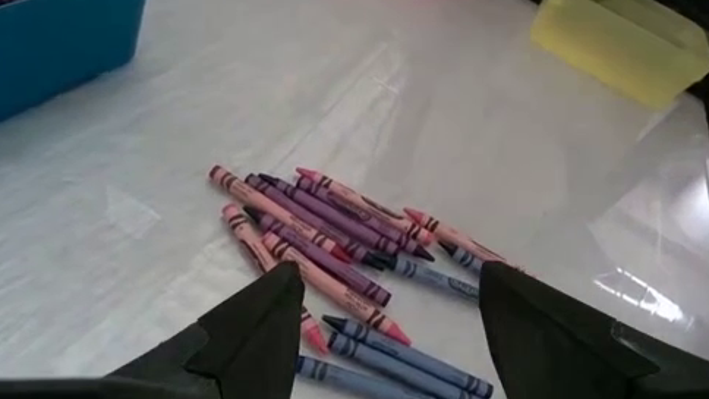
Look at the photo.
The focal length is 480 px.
[request] Give me the depth of point (79, 107). Measure in centimeters.
[reply] 26.2 centimetres
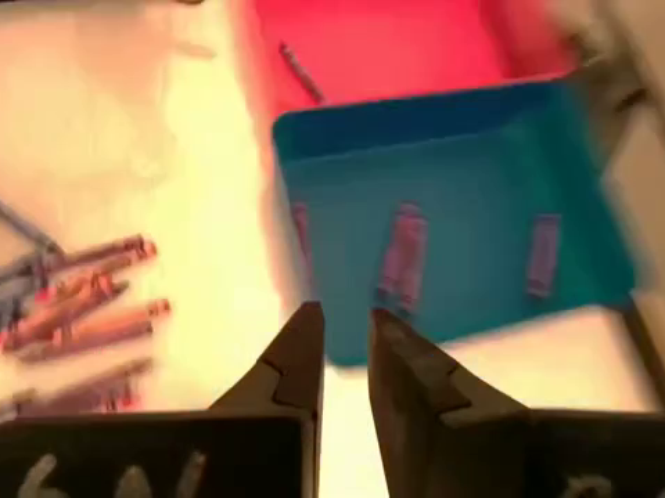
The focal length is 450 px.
[request] Give me the depth of point (137, 335). Measure in centimeters.
[reply] 32.4 centimetres
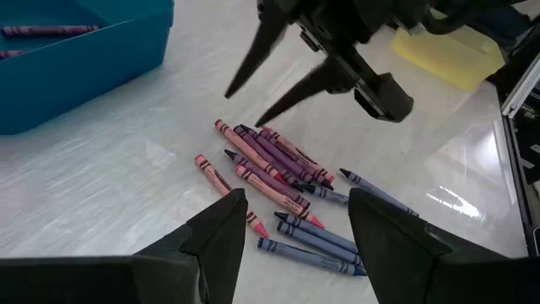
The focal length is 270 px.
[request] Give me the depth of point (112, 83). Measure in centimeters.
[reply] 25.3 centimetres
